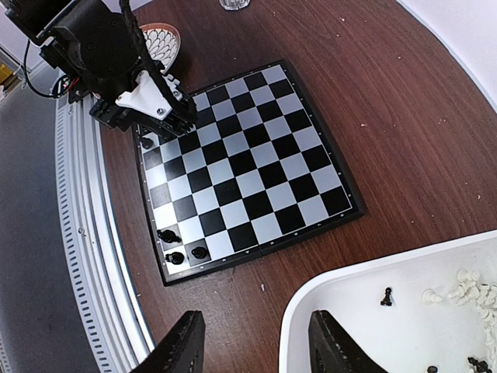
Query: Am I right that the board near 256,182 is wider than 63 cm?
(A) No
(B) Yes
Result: A
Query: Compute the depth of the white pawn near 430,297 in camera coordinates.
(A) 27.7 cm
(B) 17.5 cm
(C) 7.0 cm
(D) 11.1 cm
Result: A
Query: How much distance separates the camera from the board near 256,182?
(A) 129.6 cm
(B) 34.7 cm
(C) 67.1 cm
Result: B
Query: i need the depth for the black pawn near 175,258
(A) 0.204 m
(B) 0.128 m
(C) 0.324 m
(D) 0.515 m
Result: C
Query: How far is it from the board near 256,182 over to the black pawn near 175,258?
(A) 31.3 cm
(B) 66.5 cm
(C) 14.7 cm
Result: C
